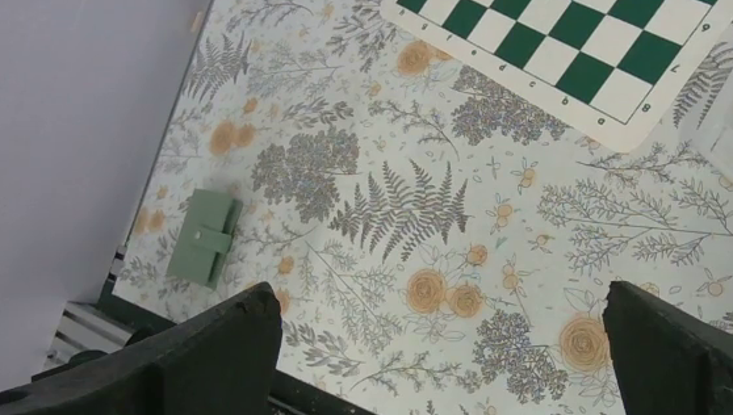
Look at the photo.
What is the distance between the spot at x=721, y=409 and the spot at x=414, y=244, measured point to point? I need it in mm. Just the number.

432

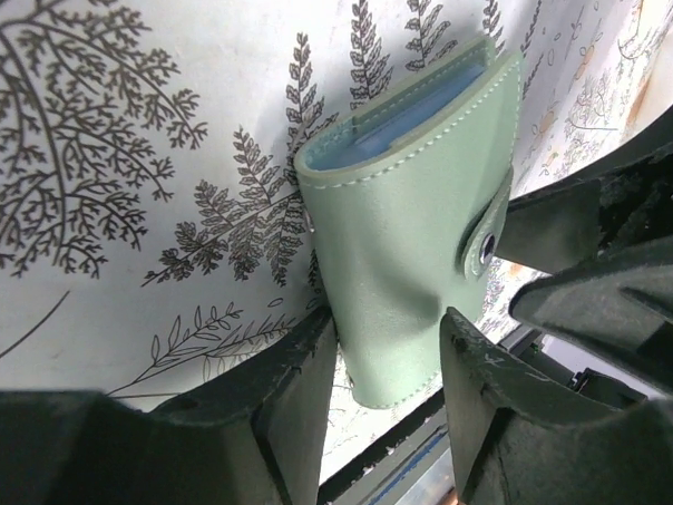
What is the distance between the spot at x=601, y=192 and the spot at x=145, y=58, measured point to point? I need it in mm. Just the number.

165

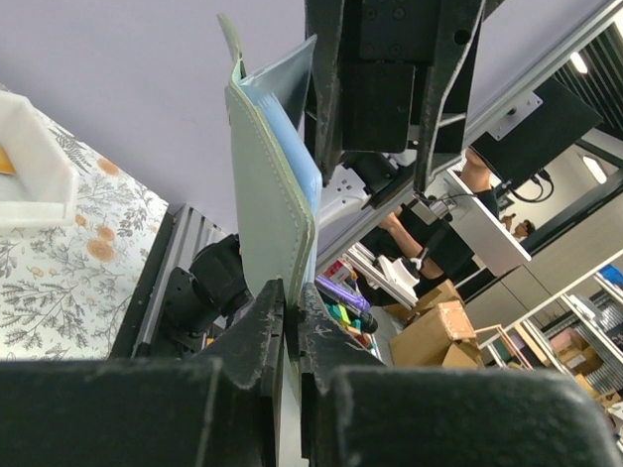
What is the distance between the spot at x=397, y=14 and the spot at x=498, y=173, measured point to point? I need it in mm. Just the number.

803

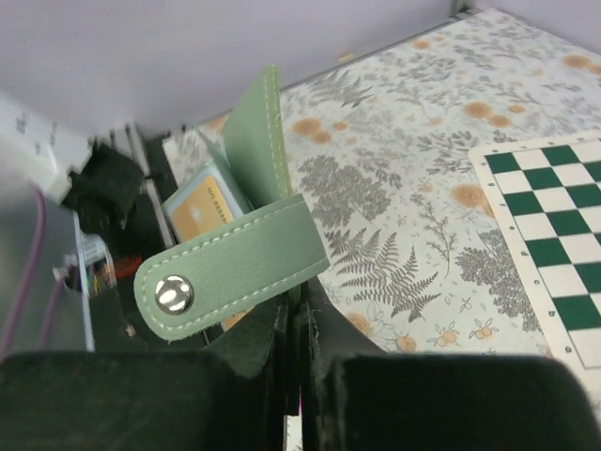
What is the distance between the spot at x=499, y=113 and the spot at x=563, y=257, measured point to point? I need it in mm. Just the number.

265

